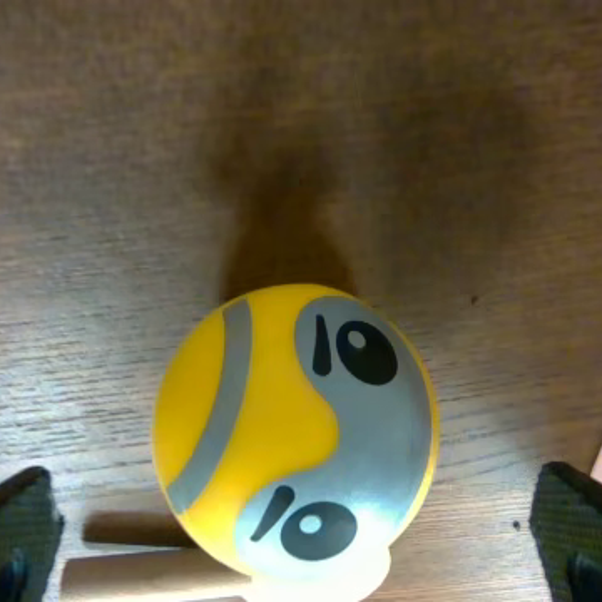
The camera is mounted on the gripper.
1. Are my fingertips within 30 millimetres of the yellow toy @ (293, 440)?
yes
